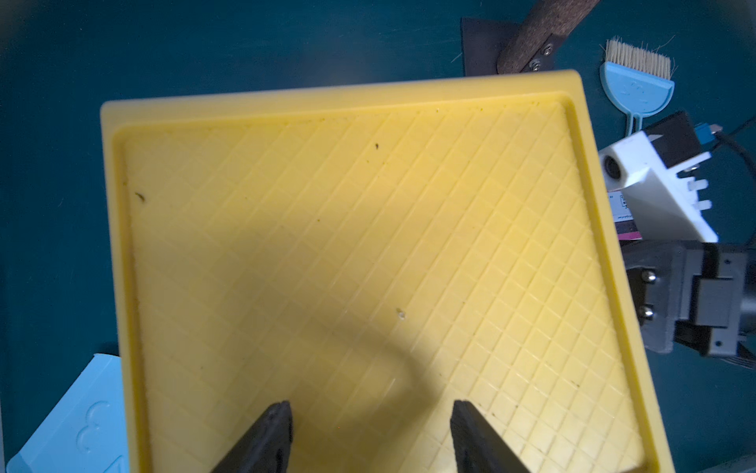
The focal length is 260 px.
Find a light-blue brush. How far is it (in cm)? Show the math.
Pixel: (636, 71)
Edges: (620, 40), (655, 113)
Apparent size = √((655 - 620)² + (113 - 40)²) = 81 px
Actual size ≈ 11.5 cm
Depth = focal length · actual size / apparent size = 260 · 11.5 / 81 = 36.9 cm
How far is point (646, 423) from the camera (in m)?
0.110
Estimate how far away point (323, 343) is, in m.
0.098
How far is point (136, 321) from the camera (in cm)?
9.1
